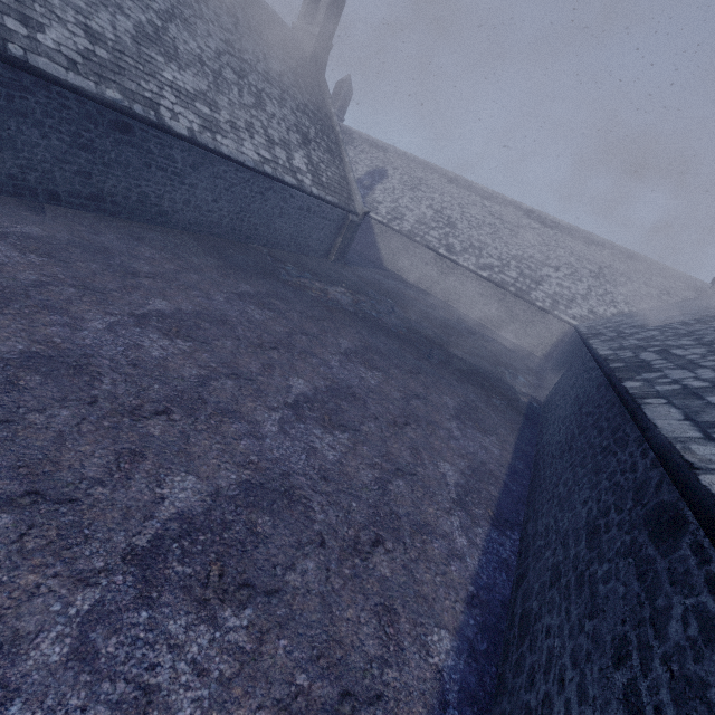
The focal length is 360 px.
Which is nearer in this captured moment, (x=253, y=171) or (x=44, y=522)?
(x=44, y=522)

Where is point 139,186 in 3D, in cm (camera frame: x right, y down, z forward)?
(-647, -508, 1059)

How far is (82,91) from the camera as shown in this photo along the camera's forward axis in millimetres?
8336

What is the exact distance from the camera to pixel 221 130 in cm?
1202

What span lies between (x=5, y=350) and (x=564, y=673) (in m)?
6.92

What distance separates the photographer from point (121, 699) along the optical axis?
2453 mm

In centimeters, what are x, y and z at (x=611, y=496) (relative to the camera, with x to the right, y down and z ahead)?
(291, 159, 409)

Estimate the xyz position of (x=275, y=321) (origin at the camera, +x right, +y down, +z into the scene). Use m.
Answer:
(-2.13, -0.94, 9.27)

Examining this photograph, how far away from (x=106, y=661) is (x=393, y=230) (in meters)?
28.8

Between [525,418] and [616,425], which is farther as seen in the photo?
[525,418]

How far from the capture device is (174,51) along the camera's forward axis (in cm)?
1101

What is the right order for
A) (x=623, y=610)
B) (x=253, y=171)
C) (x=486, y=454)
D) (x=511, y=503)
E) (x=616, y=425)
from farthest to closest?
(x=253, y=171)
(x=486, y=454)
(x=511, y=503)
(x=616, y=425)
(x=623, y=610)

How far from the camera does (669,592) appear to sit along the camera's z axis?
246cm

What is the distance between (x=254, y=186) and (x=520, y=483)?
1334 centimetres

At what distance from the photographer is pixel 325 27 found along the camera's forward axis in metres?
18.5

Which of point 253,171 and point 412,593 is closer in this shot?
point 412,593

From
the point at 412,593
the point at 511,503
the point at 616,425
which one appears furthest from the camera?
the point at 511,503

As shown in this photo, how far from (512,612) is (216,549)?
3.67 meters

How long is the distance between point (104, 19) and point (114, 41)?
1.72 ft

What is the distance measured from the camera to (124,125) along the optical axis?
9492 millimetres

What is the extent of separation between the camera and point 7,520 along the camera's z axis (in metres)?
3.04

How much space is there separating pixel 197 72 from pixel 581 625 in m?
16.1

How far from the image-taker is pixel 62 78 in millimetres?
7973
